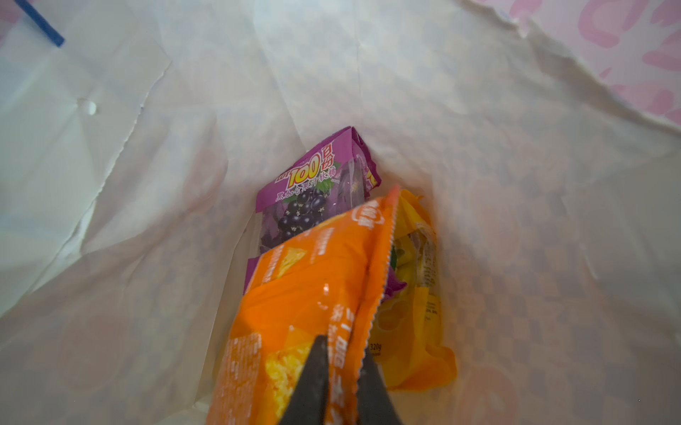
If a ripple spread out evenly in all directions from the camera, which object would it pass second, the orange packet located at (306,294) or the yellow packet located at (416,331)?
Answer: The yellow packet
Which side of the yellow packet located at (416,331), right or left as the camera sees it, would you poke so that it slides closer to the purple grape packet located at (313,191)?
Answer: Right
Suppose a laser rangefinder on the camera measures both. Which reflection returns later, the purple grape packet located at (313,191) or the orange packet located at (306,294)?
Answer: The purple grape packet
If I want a cropped picture showing the yellow packet located at (416,331) without the orange packet located at (306,294), should I cut from the left or right side?
Answer: Left
